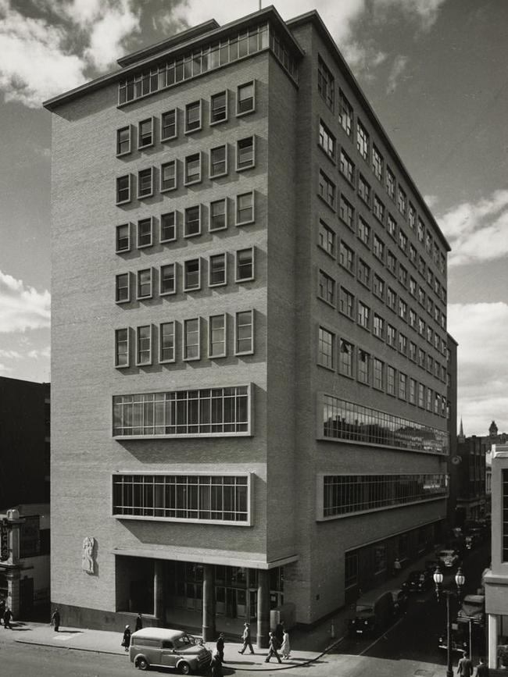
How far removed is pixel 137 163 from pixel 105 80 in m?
6.88

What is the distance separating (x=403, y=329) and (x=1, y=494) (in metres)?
42.6

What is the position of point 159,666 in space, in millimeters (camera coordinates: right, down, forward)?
(-4652, 16080, 32781)

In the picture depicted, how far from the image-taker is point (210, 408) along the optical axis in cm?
4006

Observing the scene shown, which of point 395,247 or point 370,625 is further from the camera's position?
point 395,247

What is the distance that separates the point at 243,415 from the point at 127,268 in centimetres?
1357

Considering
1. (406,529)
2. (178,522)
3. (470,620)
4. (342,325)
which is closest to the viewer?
(470,620)

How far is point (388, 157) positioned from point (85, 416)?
37031 millimetres

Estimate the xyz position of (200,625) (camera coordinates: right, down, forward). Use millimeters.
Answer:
(-3317, 17774, 41469)

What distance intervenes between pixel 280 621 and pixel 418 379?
4124cm

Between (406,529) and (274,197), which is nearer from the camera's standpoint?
(274,197)

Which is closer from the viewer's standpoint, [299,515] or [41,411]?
[299,515]

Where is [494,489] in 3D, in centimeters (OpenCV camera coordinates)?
(1210, 759, 3369)

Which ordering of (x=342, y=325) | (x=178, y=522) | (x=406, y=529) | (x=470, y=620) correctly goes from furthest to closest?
(x=406, y=529), (x=342, y=325), (x=178, y=522), (x=470, y=620)

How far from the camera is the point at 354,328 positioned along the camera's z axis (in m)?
51.7

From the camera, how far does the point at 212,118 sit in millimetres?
42250

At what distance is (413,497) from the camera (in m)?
68.2

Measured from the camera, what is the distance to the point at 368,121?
56.8 meters

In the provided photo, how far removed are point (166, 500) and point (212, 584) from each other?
5779mm

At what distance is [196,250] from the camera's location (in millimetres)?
42125

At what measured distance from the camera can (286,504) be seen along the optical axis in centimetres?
4025

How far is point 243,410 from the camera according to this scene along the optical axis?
127 ft

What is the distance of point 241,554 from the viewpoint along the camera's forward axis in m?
37.8
